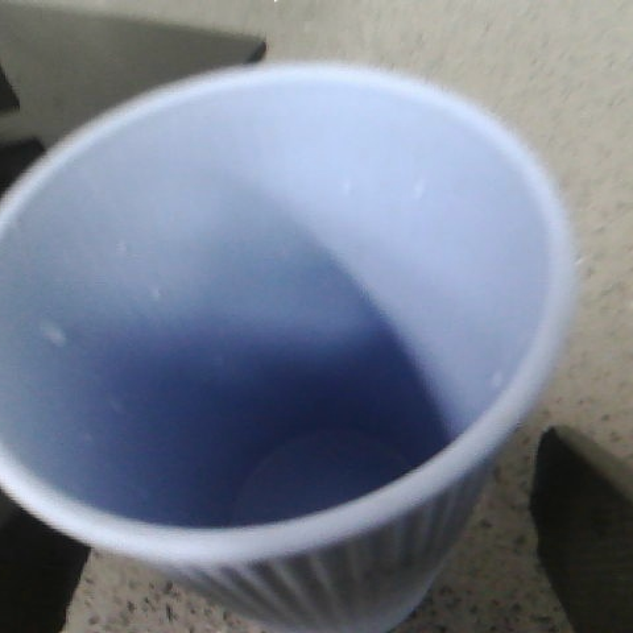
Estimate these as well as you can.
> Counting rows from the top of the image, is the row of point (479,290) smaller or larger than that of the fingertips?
smaller
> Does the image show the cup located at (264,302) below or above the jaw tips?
above
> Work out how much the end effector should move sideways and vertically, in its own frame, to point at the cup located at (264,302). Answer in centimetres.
1.2 centimetres to the left; 2.2 centimetres up
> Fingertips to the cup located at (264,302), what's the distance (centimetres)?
4.0 centimetres
